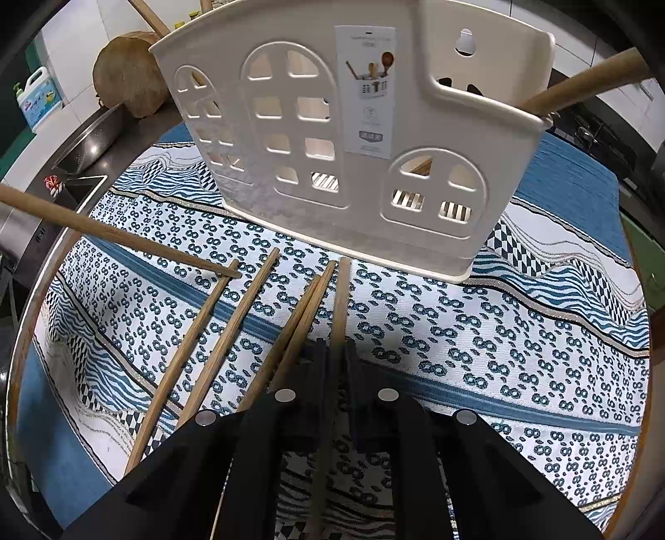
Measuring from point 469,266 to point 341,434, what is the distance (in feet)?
0.389

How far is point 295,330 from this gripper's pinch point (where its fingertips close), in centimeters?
2.3

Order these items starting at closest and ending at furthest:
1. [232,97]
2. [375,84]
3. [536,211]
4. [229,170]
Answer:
[375,84] < [232,97] < [229,170] < [536,211]

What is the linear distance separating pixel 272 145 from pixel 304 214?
0.152 ft

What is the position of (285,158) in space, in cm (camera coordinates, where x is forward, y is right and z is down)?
(11.0, -2.2, -5.9)

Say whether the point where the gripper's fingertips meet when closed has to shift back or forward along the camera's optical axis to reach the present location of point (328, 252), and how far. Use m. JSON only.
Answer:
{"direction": "forward", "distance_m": 0.029}

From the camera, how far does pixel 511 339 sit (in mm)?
117

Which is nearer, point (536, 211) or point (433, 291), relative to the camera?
point (433, 291)

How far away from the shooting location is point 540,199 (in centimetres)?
16.7

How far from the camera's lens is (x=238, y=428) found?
70mm

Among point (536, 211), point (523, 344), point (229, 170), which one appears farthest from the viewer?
point (536, 211)

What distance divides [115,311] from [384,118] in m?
0.228

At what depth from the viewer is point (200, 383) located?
0.403ft

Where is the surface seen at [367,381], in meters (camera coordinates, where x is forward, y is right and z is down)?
(0.088, 0.013, 0.036)

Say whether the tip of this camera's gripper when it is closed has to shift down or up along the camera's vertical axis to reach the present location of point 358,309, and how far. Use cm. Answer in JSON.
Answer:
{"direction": "up", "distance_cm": 2.2}

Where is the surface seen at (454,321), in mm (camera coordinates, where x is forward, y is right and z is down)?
(127, 67, 21)

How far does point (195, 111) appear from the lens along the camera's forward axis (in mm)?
104

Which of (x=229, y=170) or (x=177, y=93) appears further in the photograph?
(x=229, y=170)

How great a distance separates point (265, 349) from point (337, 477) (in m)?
0.079

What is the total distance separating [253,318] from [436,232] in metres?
0.108

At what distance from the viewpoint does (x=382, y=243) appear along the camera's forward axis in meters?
0.136

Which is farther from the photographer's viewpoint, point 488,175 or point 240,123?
point 240,123

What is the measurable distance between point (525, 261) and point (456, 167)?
0.110m

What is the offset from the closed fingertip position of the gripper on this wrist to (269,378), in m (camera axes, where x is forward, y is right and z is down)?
(-0.006, -0.033, 0.013)

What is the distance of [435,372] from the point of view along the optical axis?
0.117m

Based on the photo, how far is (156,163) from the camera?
0.252 metres

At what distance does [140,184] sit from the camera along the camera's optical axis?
0.233m
